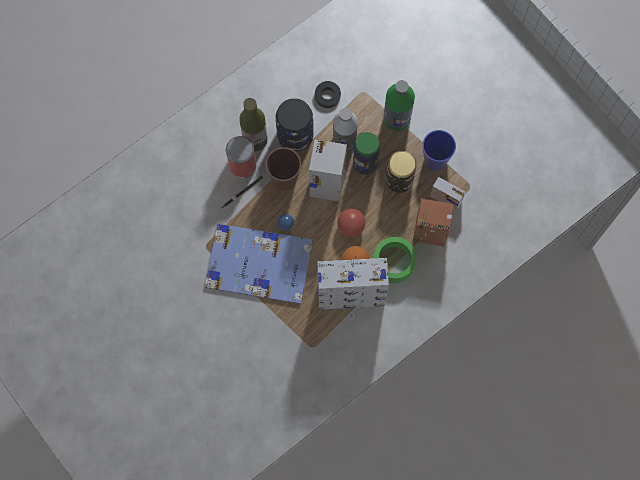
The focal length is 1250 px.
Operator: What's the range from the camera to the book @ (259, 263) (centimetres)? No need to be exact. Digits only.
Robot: 293
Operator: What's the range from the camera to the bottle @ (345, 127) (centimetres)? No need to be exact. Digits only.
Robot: 289
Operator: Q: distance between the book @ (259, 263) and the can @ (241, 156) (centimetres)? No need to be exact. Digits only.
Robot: 26
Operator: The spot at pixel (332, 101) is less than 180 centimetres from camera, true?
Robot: nope
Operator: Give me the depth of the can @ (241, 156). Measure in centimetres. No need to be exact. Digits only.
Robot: 288
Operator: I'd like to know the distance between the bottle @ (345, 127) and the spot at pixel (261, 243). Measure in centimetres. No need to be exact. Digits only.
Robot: 34
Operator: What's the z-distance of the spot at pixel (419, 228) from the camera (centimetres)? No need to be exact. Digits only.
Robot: 285
